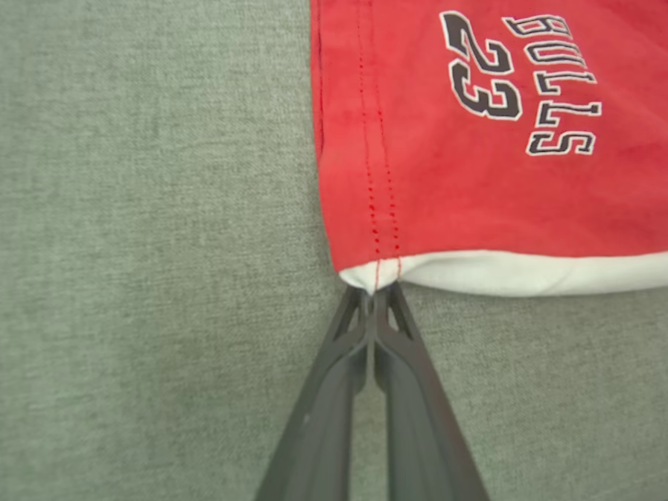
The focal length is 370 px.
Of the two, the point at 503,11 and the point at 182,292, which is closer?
the point at 182,292

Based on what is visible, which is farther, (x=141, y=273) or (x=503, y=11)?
(x=503, y=11)

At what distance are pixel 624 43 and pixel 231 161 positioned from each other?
155 mm

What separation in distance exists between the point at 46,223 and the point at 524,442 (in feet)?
0.47

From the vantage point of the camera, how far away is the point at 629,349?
0.11 metres

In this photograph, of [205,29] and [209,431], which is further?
[205,29]

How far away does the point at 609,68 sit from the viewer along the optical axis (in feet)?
0.40

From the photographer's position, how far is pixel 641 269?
0.11 metres

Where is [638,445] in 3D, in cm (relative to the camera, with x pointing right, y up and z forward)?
(9.6, -6.2, 10.4)

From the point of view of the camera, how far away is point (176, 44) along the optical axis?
0.364 ft

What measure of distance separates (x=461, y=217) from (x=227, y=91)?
0.254ft

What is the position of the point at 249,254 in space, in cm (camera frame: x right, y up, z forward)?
(-2.2, -0.1, 9.8)

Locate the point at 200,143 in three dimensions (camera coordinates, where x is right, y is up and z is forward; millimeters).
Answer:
(-37, 30, 103)

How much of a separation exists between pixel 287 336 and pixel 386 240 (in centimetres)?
3.6

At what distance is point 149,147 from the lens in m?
0.10

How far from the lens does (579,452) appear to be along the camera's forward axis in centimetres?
10.1

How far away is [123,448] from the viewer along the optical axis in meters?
0.09

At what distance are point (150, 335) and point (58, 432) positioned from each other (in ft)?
0.10

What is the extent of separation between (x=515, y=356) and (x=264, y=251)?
78 mm

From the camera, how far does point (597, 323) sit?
0.11 metres

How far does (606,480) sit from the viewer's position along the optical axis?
4.00 inches
